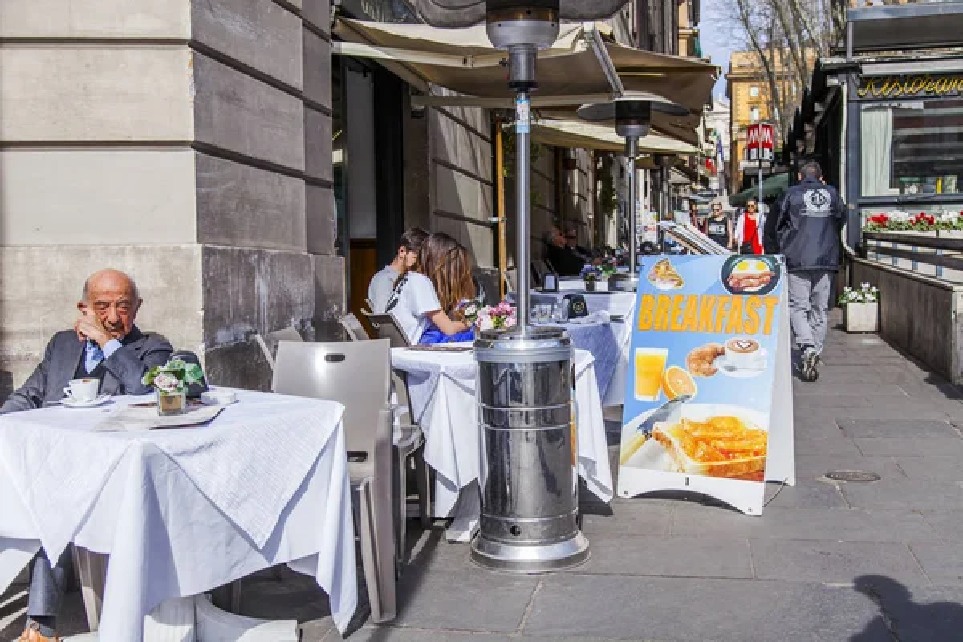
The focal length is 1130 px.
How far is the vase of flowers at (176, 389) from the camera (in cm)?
392.2
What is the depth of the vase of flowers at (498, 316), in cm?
610.2
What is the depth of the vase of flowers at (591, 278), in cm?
1032.8
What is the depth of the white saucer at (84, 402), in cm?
418.4
